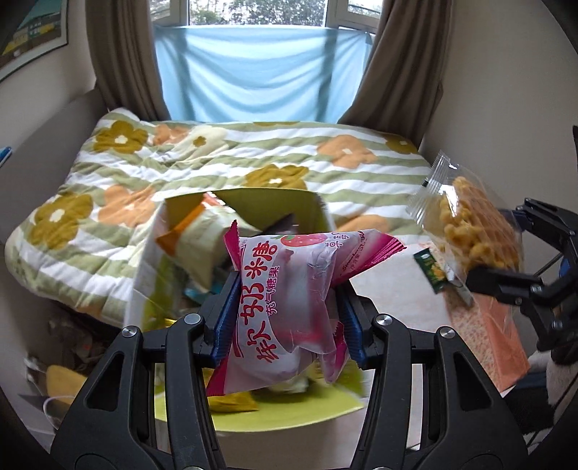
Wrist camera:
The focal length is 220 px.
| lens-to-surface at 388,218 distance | 74.1 centimetres |
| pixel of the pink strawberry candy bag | 289,304 |
